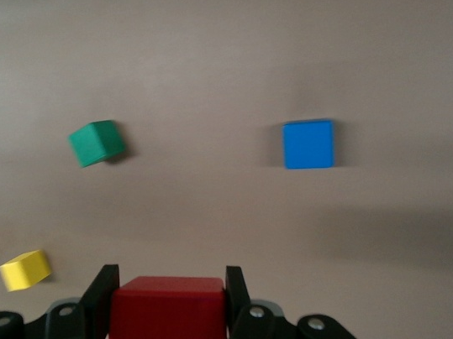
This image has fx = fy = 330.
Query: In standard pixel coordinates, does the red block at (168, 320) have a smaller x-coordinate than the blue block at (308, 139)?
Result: yes
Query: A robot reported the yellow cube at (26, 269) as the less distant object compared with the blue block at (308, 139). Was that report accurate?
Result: no
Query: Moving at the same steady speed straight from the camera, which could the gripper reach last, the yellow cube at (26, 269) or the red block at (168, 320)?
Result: the yellow cube
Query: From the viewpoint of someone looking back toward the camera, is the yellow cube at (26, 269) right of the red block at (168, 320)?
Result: yes
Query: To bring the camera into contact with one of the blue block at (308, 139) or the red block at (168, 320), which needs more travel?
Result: the blue block
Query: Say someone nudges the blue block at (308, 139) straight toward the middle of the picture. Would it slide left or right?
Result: left
